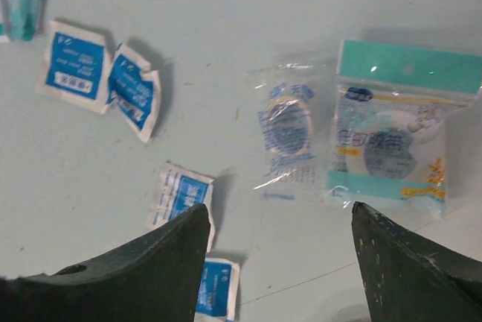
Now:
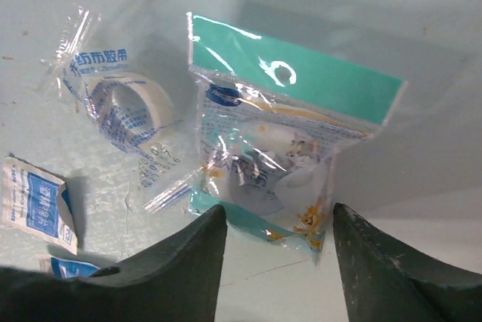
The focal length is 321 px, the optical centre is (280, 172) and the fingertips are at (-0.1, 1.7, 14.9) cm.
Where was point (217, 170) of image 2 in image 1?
[356, 149]
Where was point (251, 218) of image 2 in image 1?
[385, 183]
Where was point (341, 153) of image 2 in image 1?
[453, 117]
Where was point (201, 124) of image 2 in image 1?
[340, 119]
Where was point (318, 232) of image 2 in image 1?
[442, 182]
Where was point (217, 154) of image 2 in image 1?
[356, 136]
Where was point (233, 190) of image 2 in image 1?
[369, 163]
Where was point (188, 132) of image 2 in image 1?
[327, 131]
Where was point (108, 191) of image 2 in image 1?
[249, 187]
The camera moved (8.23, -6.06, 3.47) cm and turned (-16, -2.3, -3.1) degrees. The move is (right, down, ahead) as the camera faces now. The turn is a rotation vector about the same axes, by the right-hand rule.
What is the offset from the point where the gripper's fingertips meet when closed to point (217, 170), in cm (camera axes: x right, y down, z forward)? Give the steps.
Same point in image 1: (356, 149)
Lens distortion: small
Corrected for the turn = (356, 149) rotated by (16, 2.3, 3.1) degrees = (379, 59)
Shift in x = 379 - 217 = 162 px
Pixels from centre = 379 - 280 = 99 px
Depth = (focal length * move right - pixels from centre * move ahead) / shift = (321 * 8.23 - 99 * 3.47) / 162 = (2641.83 - 343.53) / 162 = 2298.3 / 162 = 14.2 cm
Right of the camera = (x - centre x) * depth / focal length = (217 - 280) * 14.2 / 321 = -2.8 cm
Down from the camera = (y - centre y) * depth / focal length = (170 - 172) * 14.2 / 321 = -0.1 cm
Offset = (right, down, depth) - fingertips = (-2.8, -0.1, 14.2) - (-0.1, 1.7, 14.9) = (-2.7, -1.8, -0.7) cm
Is that point where the fingertips would close? maybe
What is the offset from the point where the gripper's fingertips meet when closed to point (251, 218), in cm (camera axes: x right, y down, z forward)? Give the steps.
Same point in image 1: (385, 183)
Lens distortion: small
Corrected for the turn = (385, 183) rotated by (16, 2.3, 3.1) degrees = (404, 98)
Shift in x = 404 - 251 = 153 px
Pixels from centre = 404 - 280 = 124 px
Depth = (focal length * move right - pixels from centre * move ahead) / shift = (321 * 8.23 - 124 * 3.47) / 153 = (2641.83 - 430.28) / 153 = 2211.55 / 153 = 14.5 cm
Right of the camera = (x - centre x) * depth / focal length = (251 - 280) * 14.5 / 321 = -1.3 cm
Down from the camera = (y - centre y) * depth / focal length = (218 - 172) * 14.5 / 321 = 2.1 cm
Offset = (right, down, depth) - fingertips = (-1.3, 2.1, 14.5) - (-0.1, 1.7, 14.9) = (-1.2, 0.4, -0.4) cm
Is that point where the fingertips would close? yes
